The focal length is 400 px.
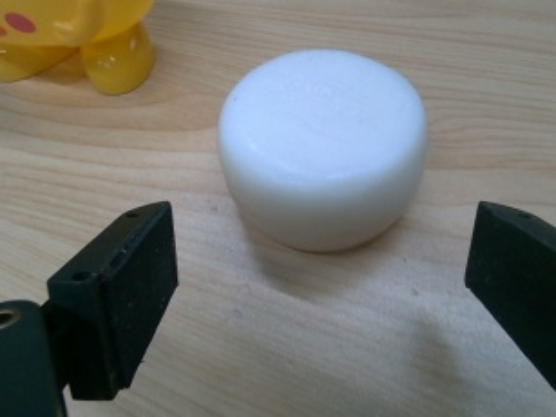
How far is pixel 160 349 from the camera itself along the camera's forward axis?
0.120 m

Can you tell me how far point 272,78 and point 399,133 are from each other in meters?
0.045

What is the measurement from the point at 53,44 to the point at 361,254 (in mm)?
150

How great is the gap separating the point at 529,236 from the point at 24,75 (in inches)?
9.00

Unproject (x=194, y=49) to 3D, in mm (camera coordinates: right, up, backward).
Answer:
(-43, 81, -203)

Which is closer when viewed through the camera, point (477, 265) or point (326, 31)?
point (477, 265)

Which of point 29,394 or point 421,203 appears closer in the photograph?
point 29,394

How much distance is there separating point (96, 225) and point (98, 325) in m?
0.093

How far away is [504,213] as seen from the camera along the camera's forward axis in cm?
8.5

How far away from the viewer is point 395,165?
10.7 centimetres

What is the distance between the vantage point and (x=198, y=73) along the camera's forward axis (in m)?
0.192

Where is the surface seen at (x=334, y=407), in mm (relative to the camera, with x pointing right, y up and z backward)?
(15, -54, -106)

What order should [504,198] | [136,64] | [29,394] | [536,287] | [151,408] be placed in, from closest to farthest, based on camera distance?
[29,394], [536,287], [151,408], [504,198], [136,64]

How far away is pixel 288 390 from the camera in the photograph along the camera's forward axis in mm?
110

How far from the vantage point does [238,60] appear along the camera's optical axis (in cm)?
19.5

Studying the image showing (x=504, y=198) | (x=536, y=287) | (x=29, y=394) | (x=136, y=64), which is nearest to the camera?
(x=29, y=394)

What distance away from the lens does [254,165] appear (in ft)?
0.363

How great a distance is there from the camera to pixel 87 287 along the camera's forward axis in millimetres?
62

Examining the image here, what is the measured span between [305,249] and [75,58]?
168 mm

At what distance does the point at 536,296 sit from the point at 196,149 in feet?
0.425

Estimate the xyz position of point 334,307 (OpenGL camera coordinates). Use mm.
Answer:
(17, -31, -121)

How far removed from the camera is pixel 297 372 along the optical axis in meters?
0.112
